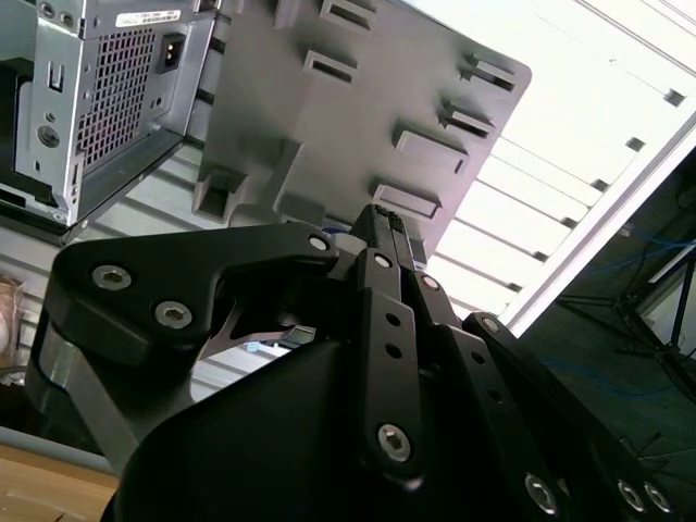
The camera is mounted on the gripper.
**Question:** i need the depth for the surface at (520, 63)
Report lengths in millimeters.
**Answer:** about 309 mm

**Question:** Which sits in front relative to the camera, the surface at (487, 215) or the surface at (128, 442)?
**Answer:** the surface at (128, 442)

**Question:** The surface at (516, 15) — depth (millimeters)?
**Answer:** about 298 mm

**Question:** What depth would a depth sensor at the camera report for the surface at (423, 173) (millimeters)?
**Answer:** about 354 mm

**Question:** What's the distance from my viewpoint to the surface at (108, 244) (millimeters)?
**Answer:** about 82 mm

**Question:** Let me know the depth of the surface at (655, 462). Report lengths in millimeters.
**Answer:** about 1840 mm

